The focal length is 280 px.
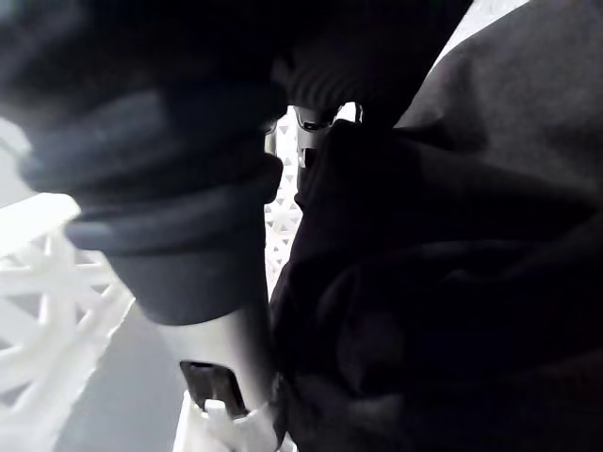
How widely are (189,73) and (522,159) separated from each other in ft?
0.43

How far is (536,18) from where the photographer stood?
130mm

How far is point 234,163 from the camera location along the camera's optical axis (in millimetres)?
53

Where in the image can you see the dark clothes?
(451, 283)

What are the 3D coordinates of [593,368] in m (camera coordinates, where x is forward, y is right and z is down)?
(0.074, 0.080, 0.036)

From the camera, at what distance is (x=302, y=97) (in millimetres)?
81

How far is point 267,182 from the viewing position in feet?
0.20

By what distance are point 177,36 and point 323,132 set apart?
0.256 feet

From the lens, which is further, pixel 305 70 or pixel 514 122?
pixel 514 122

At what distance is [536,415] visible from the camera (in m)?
0.07

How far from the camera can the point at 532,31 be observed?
128 mm

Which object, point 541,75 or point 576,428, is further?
point 541,75

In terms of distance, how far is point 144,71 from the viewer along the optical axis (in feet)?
0.13

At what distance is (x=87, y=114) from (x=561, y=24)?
18.4 centimetres

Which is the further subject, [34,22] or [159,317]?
[159,317]

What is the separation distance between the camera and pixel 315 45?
6.0 cm

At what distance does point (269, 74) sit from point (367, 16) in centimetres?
2.4

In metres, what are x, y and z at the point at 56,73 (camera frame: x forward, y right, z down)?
(0.037, -0.031, -0.021)
